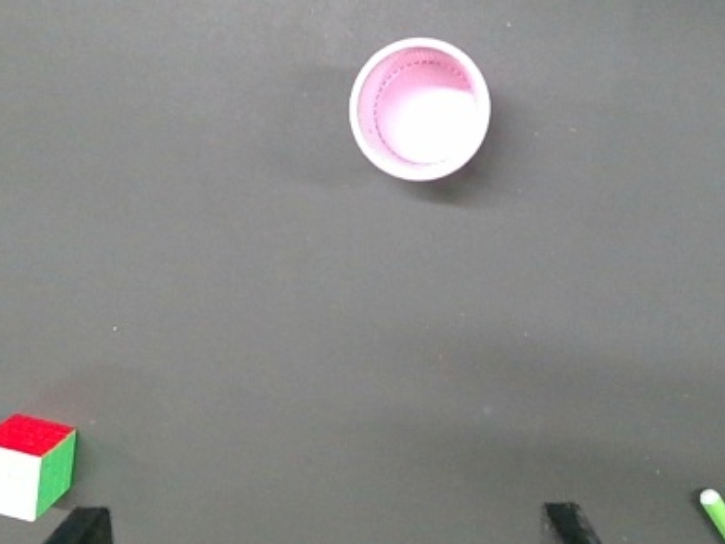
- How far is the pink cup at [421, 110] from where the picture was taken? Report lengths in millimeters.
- It's roughly 547 millimeters from the lens.
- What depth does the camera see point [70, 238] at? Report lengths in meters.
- The camera is 0.616 meters from point [70, 238].
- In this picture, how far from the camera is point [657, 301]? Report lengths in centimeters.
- It's roughly 56.4 centimeters from the lens.
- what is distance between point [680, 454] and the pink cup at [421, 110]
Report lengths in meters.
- Estimated: 0.343 meters.
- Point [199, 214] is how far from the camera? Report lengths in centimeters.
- Its depth is about 59.8 centimeters.
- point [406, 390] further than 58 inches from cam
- no
